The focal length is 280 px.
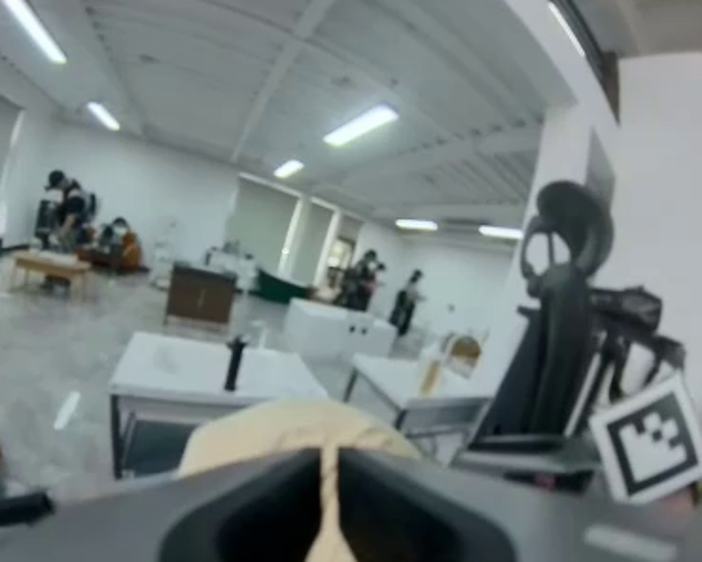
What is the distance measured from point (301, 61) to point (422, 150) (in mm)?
1781

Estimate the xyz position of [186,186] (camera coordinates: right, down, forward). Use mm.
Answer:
(-2842, -1712, 4446)

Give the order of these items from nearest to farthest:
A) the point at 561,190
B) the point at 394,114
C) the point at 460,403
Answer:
1. the point at 561,190
2. the point at 460,403
3. the point at 394,114

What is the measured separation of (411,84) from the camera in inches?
87.68

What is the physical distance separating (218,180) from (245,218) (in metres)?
0.854

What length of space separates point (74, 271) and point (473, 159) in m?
4.639

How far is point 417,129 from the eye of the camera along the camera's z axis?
9.767 feet

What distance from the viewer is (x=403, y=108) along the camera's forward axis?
2610 millimetres

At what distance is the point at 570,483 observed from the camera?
0.479 ft

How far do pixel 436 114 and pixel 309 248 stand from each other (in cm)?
312.2

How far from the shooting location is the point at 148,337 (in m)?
0.929

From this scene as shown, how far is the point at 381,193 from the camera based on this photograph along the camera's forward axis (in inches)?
196.60

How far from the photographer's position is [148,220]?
166.94 inches

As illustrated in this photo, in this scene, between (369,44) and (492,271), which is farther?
(492,271)

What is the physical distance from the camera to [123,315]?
2760 mm

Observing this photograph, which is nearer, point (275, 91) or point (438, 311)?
point (275, 91)

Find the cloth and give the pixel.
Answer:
(271, 432)

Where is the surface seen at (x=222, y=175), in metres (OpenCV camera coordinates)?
(-2.270, -1.941, 4.698)
